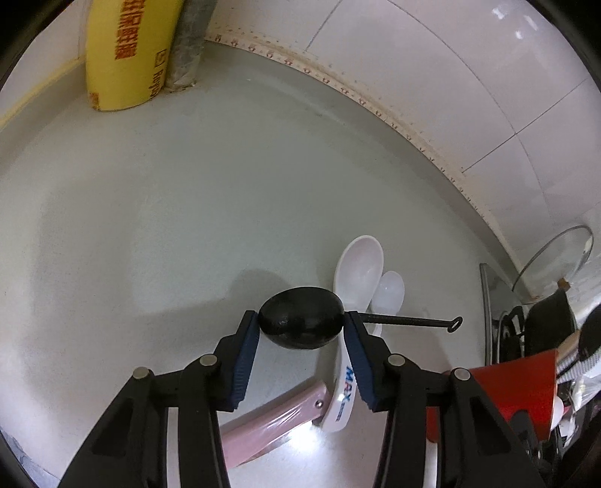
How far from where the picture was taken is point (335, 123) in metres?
0.269

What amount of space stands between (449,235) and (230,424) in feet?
1.189

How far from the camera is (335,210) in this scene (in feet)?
0.681

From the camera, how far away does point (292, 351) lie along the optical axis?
0.474 feet

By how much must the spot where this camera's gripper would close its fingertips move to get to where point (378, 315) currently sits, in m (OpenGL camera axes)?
(0.059, -0.009, -0.030)

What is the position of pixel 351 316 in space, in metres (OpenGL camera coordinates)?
(0.026, -0.029, -0.108)

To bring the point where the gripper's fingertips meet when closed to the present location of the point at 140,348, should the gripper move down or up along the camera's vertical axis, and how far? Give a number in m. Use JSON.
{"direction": "down", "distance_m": 0.019}

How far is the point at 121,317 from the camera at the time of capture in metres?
0.104

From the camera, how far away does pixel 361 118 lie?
0.262 metres

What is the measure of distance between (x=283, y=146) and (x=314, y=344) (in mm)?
185

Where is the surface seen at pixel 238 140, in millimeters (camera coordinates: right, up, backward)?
(-56, 108, -189)

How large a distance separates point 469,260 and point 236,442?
1.352ft

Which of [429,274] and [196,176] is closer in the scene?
[196,176]

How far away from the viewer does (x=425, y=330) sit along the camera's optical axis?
0.209 metres

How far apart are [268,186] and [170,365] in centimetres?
15.2

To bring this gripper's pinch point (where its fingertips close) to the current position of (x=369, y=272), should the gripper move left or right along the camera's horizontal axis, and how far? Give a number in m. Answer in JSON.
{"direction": "right", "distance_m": 0.056}

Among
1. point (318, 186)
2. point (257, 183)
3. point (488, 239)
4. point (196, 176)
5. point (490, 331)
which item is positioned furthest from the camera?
point (488, 239)

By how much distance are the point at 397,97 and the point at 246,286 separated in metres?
0.300

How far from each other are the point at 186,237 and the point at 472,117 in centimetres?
37.6

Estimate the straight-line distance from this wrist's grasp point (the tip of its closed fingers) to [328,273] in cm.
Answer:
5.8

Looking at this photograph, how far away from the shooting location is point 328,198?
209mm

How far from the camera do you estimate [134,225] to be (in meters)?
0.125

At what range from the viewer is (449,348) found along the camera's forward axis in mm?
221

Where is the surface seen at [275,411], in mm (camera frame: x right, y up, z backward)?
(-15, -96, -119)

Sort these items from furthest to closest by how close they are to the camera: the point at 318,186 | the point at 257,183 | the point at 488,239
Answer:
the point at 488,239
the point at 318,186
the point at 257,183

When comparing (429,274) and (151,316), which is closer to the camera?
(151,316)

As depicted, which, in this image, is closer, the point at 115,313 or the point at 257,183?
the point at 115,313
